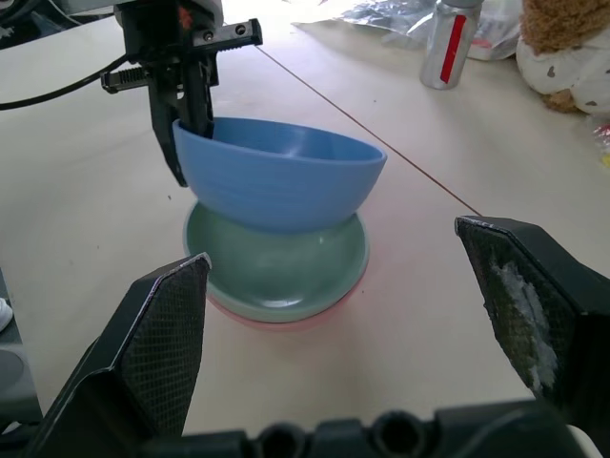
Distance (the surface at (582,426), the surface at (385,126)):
0.411 m
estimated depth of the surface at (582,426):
0.061 m
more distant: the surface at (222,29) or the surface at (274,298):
the surface at (274,298)
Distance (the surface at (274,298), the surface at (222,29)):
0.174 m
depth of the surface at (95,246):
0.335 m
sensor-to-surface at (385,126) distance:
0.439 m
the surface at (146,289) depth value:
0.074 m
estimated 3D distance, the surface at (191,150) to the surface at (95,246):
0.200 m
